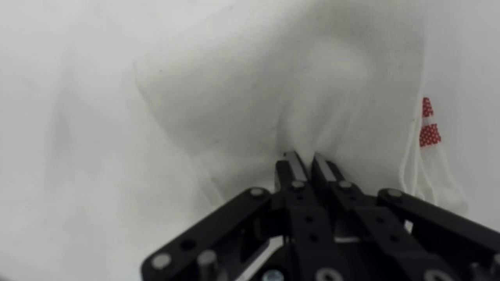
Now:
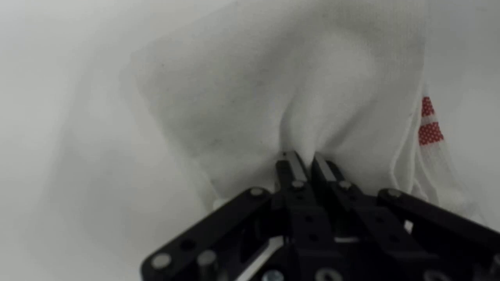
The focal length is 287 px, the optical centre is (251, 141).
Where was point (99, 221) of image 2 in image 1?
[462, 137]
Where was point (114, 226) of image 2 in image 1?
[483, 142]
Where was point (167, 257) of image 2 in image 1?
on the gripper
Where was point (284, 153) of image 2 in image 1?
moved
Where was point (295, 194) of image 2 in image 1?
on the gripper
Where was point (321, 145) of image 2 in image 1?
moved
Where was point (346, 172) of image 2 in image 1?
moved
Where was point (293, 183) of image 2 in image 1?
on the gripper
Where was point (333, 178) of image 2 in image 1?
on the gripper
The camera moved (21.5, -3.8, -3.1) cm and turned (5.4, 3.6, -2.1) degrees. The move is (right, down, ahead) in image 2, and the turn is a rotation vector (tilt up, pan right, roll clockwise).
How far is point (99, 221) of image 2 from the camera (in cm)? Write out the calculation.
In image 1: (462, 137)
Lens distortion: small
With the camera's turn undone = (462, 137) rotated by (-5.4, -3.6, 2.1) degrees = (436, 171)
Shift in x = 436 - 99 = 337 px
Pixels from centre = 436 - 251 = 185 px
Depth = (focal length * move right - pixels from centre * move ahead) / shift = (287 * 21.5 - 185 * (-3.1)) / 337 = (6170.5 - (-573.5)) / 337 = 6744 / 337 = 20.0 cm
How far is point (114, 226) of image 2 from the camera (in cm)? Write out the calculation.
In image 1: (483, 142)
Lens distortion: small
With the camera's turn undone = (483, 142) rotated by (-5.4, -3.6, 2.1) degrees = (455, 176)
Shift in x = 455 - 114 = 341 px
Pixels from centre = 455 - 251 = 204 px
Depth = (focal length * move right - pixels from centre * move ahead) / shift = (287 * 21.5 - 204 * (-3.1)) / 341 = (6170.5 - (-632.4)) / 341 = 6802.9 / 341 = 19.9 cm
